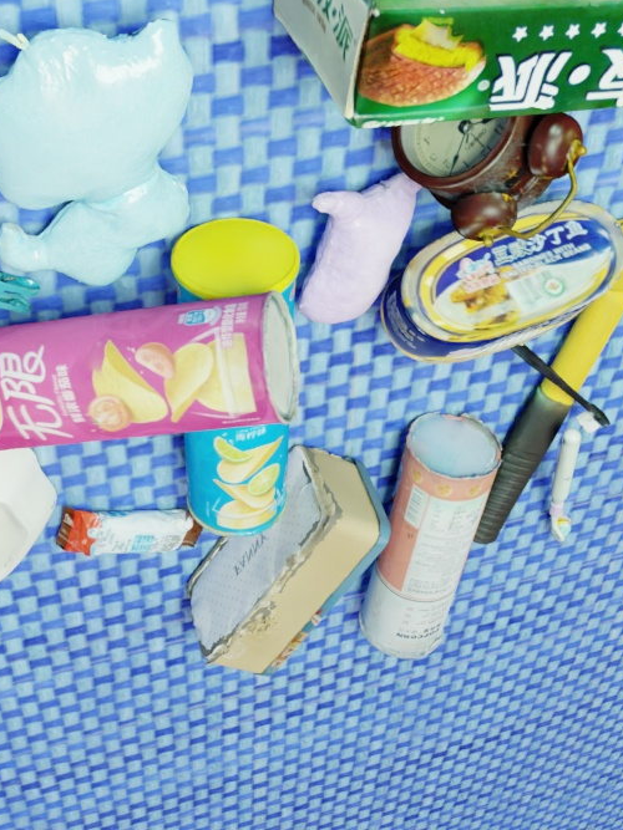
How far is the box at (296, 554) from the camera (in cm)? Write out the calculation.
Edge pixels: (363, 468), (205, 660)
Actual size parallel to the image plane ~ 17.9 cm
Size in pixels = sqrt((363 - 205)**2 + (660 - 468)**2) = 249 px
Focal length ~ 1140 px
Depth = focal length * actual size / size in pixels = 1140 * 17.9 / 249 = 82.0 cm
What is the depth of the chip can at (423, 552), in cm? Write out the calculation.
Edge pixels: (466, 414), (387, 654)
Actual size parallel to the image plane ~ 19.4 cm
Size in pixels = sqrt((466 - 387)**2 + (654 - 414)**2) = 253 px
Depth = focal length * actual size / size in pixels = 1140 * 19.4 / 253 = 87.4 cm
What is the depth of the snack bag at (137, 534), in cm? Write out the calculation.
Edge pixels: (58, 529), (201, 532)
Actual size parallel to the image plane ~ 10.0 cm
Size in pixels = sqrt((201 - 58)**2 + (532 - 529)**2) = 143 px
Depth = focal length * actual size / size in pixels = 1140 * 10.0 / 143 = 79.7 cm
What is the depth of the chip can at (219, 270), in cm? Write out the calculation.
Edge pixels: (235, 217), (235, 535)
Actual size parallel to the image plane ~ 19.6 cm
Size in pixels = 535 - 217 = 318 px
Depth = focal length * actual size / size in pixels = 1140 * 19.6 / 318 = 70.3 cm
